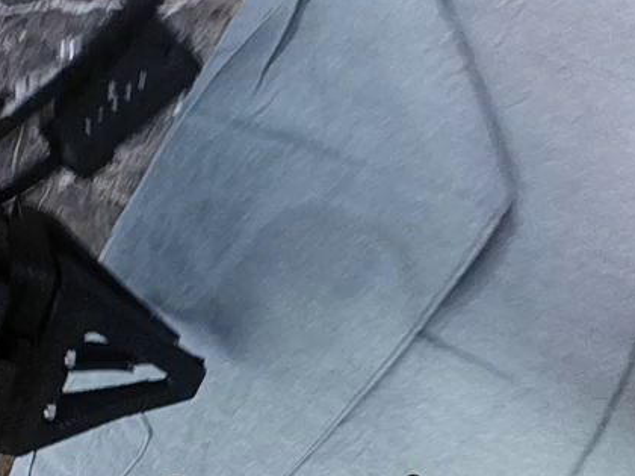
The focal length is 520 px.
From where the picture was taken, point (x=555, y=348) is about 205 mm away.
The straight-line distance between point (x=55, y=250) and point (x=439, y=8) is 234 mm.
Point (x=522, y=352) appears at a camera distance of 208 mm.
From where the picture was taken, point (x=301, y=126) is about 266 mm away.
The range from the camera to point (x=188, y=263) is 260 mm.
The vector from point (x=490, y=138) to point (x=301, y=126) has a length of 96 mm.
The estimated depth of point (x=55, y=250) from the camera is 139 mm.
